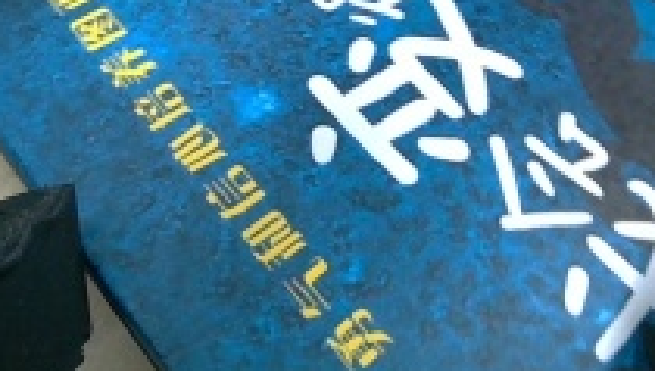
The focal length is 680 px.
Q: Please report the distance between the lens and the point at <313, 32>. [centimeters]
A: 10.8 centimeters
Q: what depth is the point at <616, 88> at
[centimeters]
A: 11.0 centimeters
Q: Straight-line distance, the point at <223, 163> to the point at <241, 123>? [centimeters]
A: 0.7 centimeters
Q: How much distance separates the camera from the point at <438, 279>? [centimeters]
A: 8.9 centimeters
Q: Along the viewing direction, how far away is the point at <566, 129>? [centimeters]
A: 10.3 centimeters
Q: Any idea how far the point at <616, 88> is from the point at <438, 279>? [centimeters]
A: 4.9 centimeters
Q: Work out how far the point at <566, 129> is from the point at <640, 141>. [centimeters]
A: 1.2 centimeters
